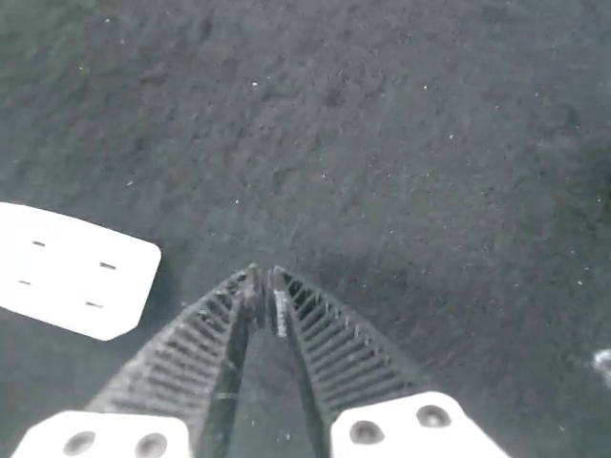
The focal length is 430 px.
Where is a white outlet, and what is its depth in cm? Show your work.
Position in the image: (67, 281)
Endpoints: (50, 323), (83, 221)
Size in pixels = sqrt((83 - 50)^2 + (323 - 221)^2) = 107 px
Actual size ≈ 3.2 cm
Distance from the camera = focal length * actual size / size in pixels = 430 * 3.2 / 107 = 12.9 cm
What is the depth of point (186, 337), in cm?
9.7
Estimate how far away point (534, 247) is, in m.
0.15
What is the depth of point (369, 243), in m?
0.15
